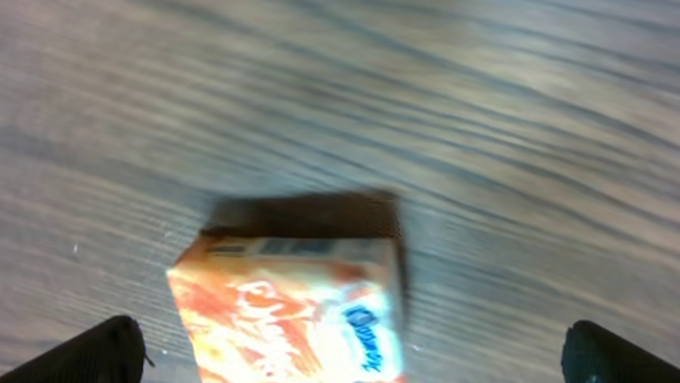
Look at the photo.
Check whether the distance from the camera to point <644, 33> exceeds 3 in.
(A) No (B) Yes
B

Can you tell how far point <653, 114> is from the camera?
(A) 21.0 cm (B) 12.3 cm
B

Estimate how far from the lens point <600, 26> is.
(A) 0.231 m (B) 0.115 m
B

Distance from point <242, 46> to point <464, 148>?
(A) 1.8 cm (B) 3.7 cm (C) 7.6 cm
C

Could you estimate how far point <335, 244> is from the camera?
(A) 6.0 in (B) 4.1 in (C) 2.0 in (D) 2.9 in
A

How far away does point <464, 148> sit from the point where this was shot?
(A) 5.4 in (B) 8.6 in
A

